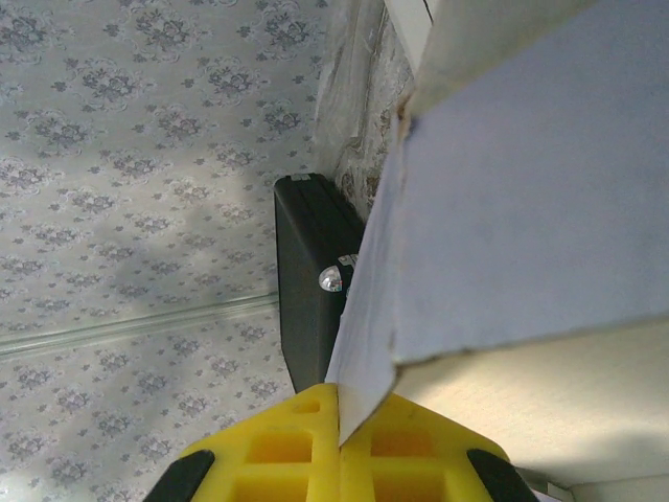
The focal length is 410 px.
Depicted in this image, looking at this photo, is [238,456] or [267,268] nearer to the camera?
[238,456]

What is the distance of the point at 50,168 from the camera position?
500 millimetres

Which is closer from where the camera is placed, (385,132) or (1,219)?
(385,132)

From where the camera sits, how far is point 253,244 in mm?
730

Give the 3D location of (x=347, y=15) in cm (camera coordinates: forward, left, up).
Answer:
(36.8, -1.1, 21.4)

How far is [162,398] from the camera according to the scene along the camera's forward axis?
73.1cm

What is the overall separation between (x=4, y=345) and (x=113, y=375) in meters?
0.199

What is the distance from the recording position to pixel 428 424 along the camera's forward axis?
72mm

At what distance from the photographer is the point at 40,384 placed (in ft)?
2.354

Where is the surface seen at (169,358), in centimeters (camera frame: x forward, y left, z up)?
(77.7, 31.8, -20.4)

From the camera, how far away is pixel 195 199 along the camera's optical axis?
1.993ft

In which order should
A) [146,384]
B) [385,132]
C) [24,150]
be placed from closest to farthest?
[385,132]
[24,150]
[146,384]

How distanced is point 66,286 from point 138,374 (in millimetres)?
205

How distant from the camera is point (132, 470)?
2.157 ft

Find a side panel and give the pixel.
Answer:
[367,303]

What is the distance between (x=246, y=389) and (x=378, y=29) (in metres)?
0.652

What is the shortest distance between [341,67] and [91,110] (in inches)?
11.35

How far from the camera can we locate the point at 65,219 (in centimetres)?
56.6
